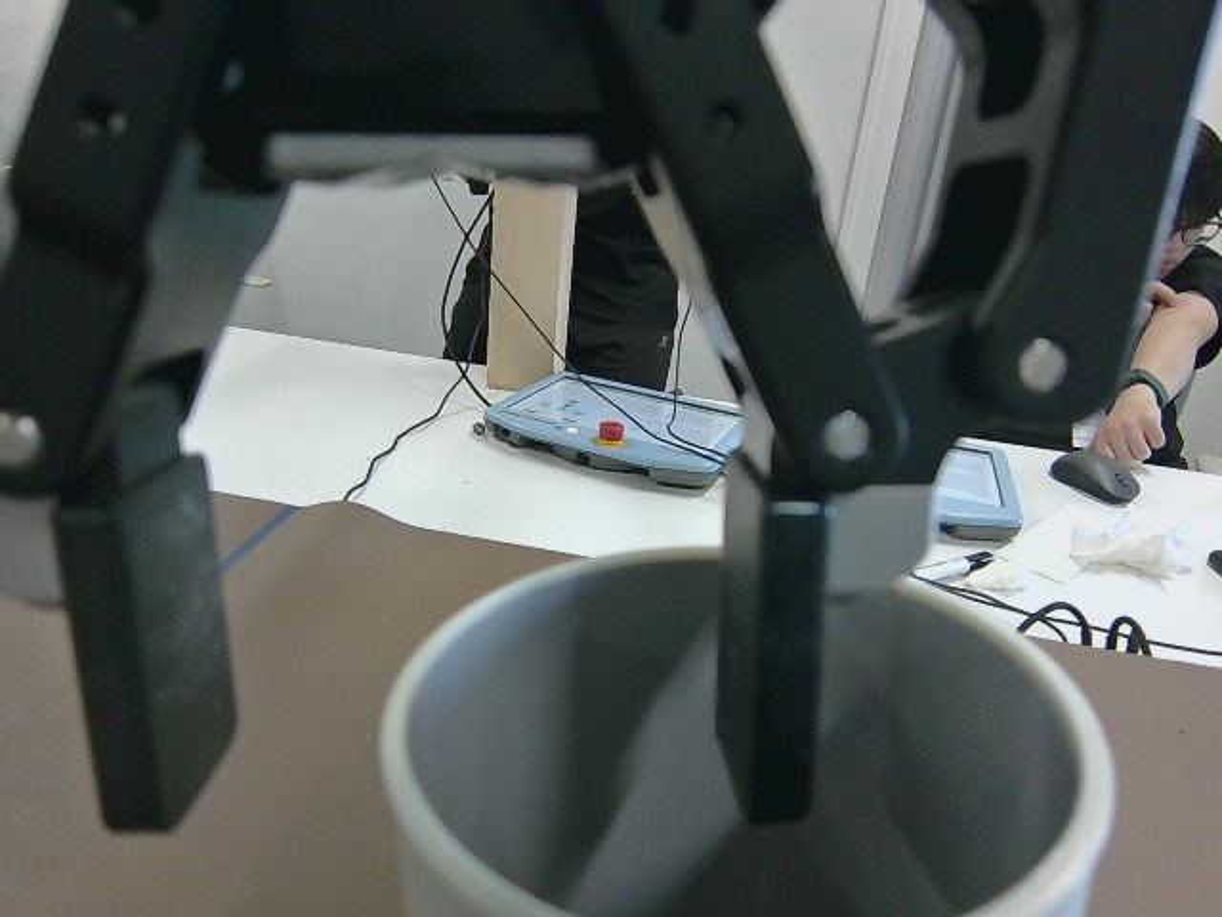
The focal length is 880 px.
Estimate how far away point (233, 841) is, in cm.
37.3
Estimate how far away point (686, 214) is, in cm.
8.3
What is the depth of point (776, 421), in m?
0.089
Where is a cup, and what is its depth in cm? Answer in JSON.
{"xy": [558, 782], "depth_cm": 13.7}
